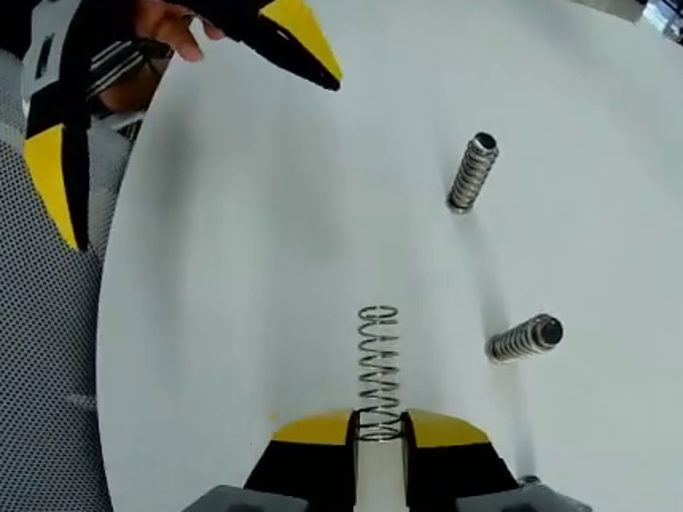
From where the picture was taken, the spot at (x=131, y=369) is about 17.3 cm away.
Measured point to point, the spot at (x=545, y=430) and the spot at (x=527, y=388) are 2.7 cm apart.
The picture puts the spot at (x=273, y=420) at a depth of 15.6 cm.
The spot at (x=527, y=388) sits 15.2 cm from the camera.
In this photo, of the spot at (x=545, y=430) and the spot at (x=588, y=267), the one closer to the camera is the spot at (x=545, y=430).
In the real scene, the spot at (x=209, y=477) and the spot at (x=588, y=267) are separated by 26.2 cm, point to point.
